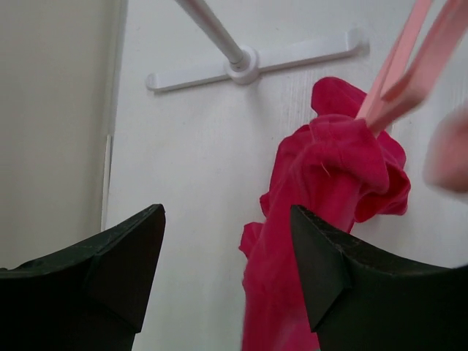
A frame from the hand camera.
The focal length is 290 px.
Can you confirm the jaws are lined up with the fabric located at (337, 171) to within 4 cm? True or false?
False.

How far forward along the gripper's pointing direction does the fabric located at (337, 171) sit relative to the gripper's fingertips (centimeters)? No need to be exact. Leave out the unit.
2

